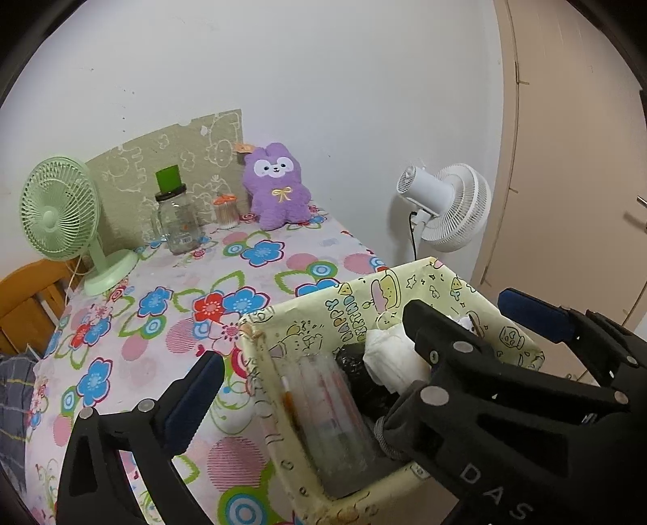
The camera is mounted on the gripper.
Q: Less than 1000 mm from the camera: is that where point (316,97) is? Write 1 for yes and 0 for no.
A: 1
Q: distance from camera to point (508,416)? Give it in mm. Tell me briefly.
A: The distance from the camera to point (508,416) is 42 mm.
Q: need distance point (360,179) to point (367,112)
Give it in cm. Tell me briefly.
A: Straight-line distance, point (360,179) to point (367,112): 21.0 cm.
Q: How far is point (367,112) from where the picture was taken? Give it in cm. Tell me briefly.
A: Looking through the camera, point (367,112) is about 58.1 cm away.
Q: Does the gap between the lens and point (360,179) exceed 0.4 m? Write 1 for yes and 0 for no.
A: 1
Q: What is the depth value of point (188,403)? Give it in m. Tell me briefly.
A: Measured from the camera, point (188,403) is 0.074 m away.
